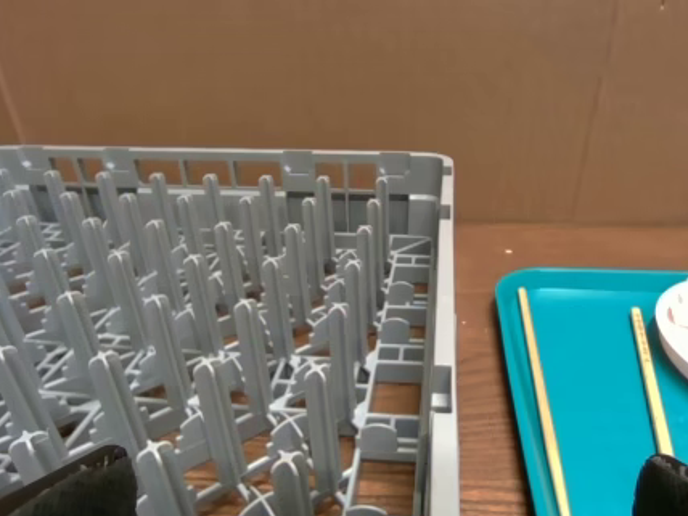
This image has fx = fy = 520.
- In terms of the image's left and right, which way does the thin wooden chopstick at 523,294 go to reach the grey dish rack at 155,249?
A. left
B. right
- A.
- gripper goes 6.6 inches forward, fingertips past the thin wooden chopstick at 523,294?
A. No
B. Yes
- A.
